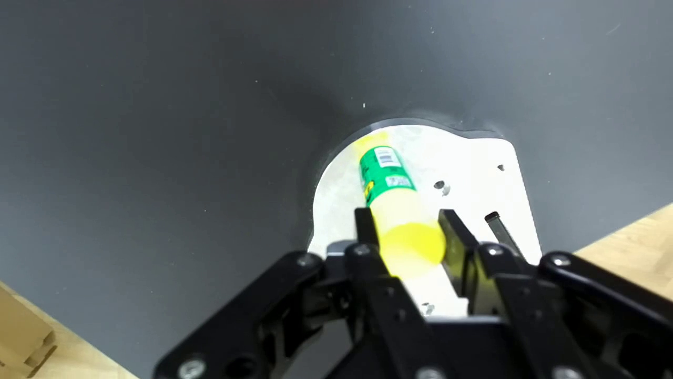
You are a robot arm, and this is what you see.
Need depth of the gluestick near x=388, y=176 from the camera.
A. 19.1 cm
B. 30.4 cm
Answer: A.
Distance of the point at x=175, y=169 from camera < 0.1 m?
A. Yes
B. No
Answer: B.
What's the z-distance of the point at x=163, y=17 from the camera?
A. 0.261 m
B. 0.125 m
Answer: A.
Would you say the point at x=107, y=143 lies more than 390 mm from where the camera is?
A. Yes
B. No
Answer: B.
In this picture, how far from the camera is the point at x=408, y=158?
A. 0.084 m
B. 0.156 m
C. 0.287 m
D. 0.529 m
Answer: C.
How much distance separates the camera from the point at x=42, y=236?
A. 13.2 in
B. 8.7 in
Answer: A.
